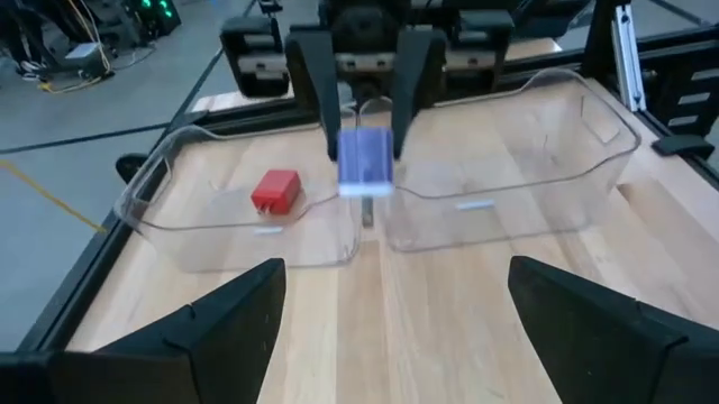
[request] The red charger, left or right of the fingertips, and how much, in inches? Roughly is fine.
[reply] left: 5
